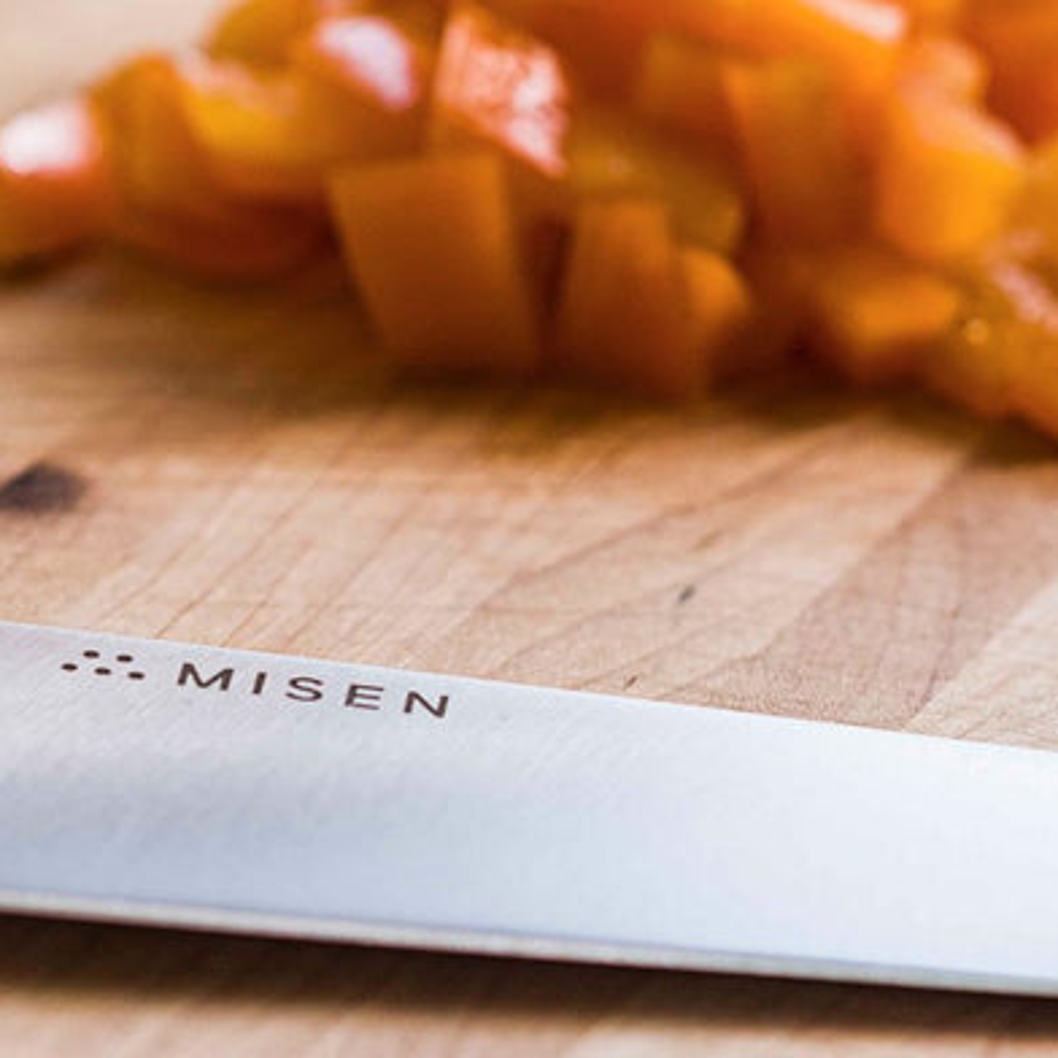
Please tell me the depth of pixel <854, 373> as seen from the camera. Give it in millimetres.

439 millimetres

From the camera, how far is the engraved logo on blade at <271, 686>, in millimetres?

367 millimetres

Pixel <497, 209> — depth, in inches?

16.8 inches

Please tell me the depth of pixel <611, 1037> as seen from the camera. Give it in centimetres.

35.1 centimetres

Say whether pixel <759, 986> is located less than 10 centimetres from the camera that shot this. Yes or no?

no

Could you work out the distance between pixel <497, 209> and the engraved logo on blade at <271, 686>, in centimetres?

8.1 centimetres

